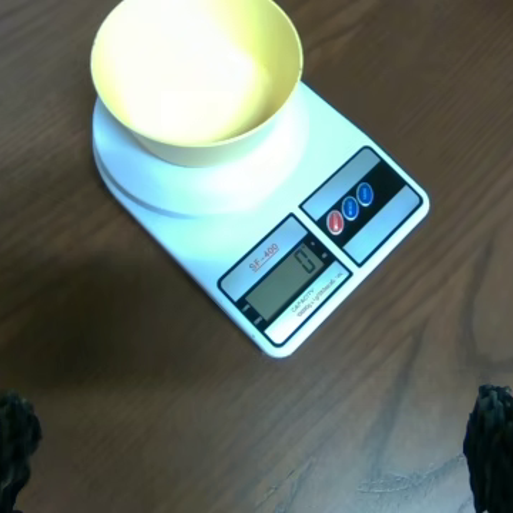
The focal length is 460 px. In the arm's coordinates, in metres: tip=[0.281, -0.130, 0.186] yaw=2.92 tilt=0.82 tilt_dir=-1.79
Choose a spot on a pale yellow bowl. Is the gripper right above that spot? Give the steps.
Pale yellow bowl: at (197, 59)
Going straight down, the gripper lands at: (250, 429)
Offset right in the picture ~ -0.039 m
Offset up in the picture ~ 0.229 m
Picture right, in the arm's axes = (cos(yaw), sin(yaw)) = (cos(2.92), sin(2.92)) = (-0.976, 0.220)
Picture up, in the arm's axes = (-sin(yaw), cos(yaw)) = (-0.220, -0.976)
Move = offset right * picture right + offset up * picture up = -0.039 * (-0.976, 0.220) + 0.229 * (-0.220, -0.976) = (-0.012, -0.232) m
Target = tip + move = (0.281, -0.130) + (-0.012, -0.232) = (0.269, -0.362) m
Length of the move = sqrt((-0.012)**2 + (-0.232)**2) = 0.232 m
Lined up (within 0.02 m)? 0.232 >= 0.02, so no
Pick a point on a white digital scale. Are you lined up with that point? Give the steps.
White digital scale: at (278, 223)
Going straight down, the gripper lands at: (250, 429)
Offset right in the picture ~ 0.015 m
Offset up in the picture ~ 0.122 m
Picture right, in the arm's axes = (cos(yaw), sin(yaw)) = (cos(2.92), sin(2.92)) = (-0.976, 0.220)
Picture up, in the arm's axes = (-sin(yaw), cos(yaw)) = (-0.220, -0.976)
Move = offset right * picture right + offset up * picture up = 0.015 * (-0.976, 0.220) + 0.122 * (-0.220, -0.976) = (-0.041, -0.116) m
Target = tip + move = (0.281, -0.130) + (-0.041, -0.116) = (0.240, -0.246) m
Length of the move = sqrt((-0.041)**2 + (-0.116)**2) = 0.123 m
Lined up (within 0.02 m)? 0.123 >= 0.02, so no
